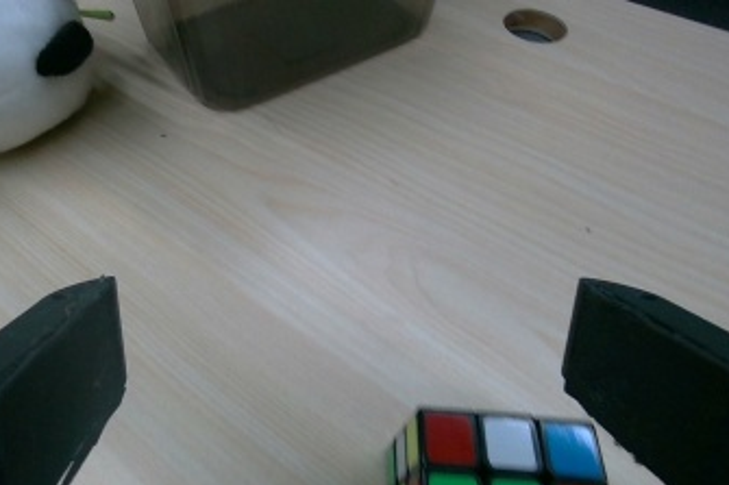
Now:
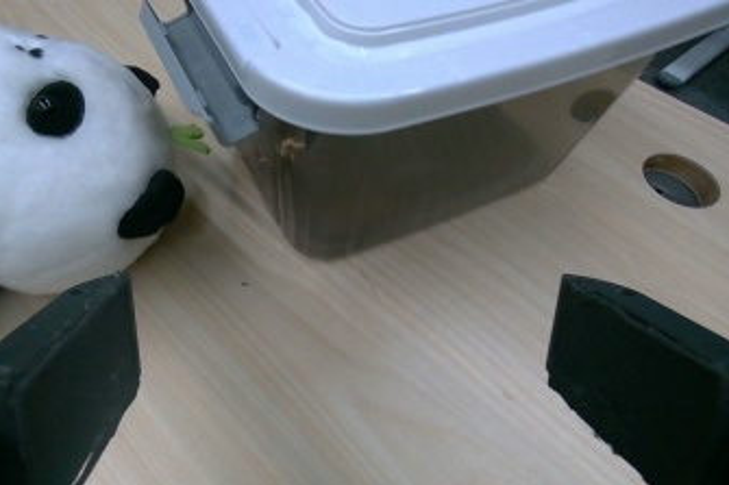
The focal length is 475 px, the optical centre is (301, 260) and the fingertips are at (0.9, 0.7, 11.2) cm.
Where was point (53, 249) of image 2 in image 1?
out of view
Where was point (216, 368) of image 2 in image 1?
[145, 196]
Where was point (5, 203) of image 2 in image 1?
out of view
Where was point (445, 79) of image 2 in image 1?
out of view
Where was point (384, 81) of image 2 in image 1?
out of view
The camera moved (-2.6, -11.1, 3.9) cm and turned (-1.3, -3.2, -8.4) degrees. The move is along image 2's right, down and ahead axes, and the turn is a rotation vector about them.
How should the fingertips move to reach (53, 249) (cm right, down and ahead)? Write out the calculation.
Match in image 1: out of view, so can't triangulate
Depth by eye ~ 19.8 cm
Right of the camera = (x - centre x) * depth / focal length = (53 - 301) * 19.8 / 475 = -10.3 cm
Down from the camera = (y - centre y) * depth / focal length = (249 - 260) * 19.8 / 475 = -0.5 cm
From the fingertips = (right, down, depth) - fingertips = (-10.3, -0.5, 19.8) - (0.9, 0.7, 11.2) = (-11.2, -1.2, 8.6) cm
Is that point where the fingertips would close? no
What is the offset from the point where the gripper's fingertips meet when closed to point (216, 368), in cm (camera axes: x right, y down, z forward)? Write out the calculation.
Match in image 1: (145, 196)
Lens distortion: small
With the camera's turn undone = (145, 196) rotated by (1.3, 3.2, 8.4) degrees = (185, 166)
Disparity in y = 166 - 368 = -202 px
Pixels from centre = 166 - 260 = -94 px
Depth = (focal length * move down - pixels from centre * move ahead) / disparity = (475 * (-11.1) - (-94) * 3.9) / (-202) = (-5272.5 - (-366.6)) / (-202) = -4905.9 / (-202) = 24.3 cm
Right of the camera = (x - centre x) * depth / focal length = (216 - 301) * 24.3 / 475 = -4.3 cm
Down from the camera = (y - centre y) * depth / focal length = (368 - 260) * 24.3 / 475 = 5.5 cm
From the fingertips = (right, down, depth) - fingertips = (-4.3, 5.5, 24.3) - (0.9, 0.7, 11.2) = (-5.2, 4.8, 13.1) cm
Is that point where the fingertips would close? no
